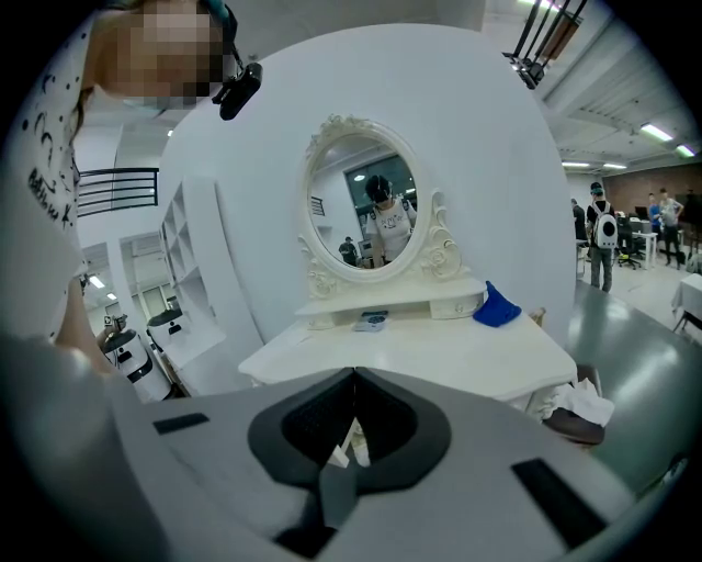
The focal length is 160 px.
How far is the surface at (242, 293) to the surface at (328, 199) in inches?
approx. 36.7 in

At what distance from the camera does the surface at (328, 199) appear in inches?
approx. 26.5 in

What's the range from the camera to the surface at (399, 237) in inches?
approx. 24.2 in

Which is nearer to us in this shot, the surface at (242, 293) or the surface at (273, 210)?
the surface at (273, 210)

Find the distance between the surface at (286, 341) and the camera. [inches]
approx. 26.2 in

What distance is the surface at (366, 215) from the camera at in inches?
approx. 25.2 in

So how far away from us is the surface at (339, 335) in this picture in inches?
approx. 24.0 in

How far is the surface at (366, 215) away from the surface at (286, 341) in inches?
approx. 24.7 in

